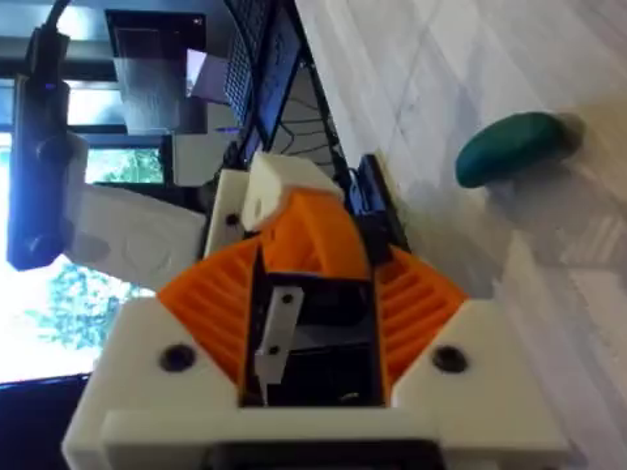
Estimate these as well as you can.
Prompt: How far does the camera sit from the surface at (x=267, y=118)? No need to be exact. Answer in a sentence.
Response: The z-distance from the camera to the surface at (x=267, y=118) is 44 in.

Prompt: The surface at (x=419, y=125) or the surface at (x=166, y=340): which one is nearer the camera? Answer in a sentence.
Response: Of the surface at (x=419, y=125) and the surface at (x=166, y=340), the shallower in depth is the surface at (x=166, y=340).

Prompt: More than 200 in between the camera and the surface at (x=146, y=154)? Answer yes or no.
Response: no

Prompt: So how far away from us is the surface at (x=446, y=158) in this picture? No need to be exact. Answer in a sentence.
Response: The camera is separated from the surface at (x=446, y=158) by 15 in.

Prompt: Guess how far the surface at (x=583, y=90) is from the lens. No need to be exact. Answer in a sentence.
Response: In this image, the depth of the surface at (x=583, y=90) is roughly 10 in.

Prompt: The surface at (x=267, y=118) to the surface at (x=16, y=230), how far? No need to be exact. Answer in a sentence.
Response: The distance of the surface at (x=267, y=118) from the surface at (x=16, y=230) is about 35 in.

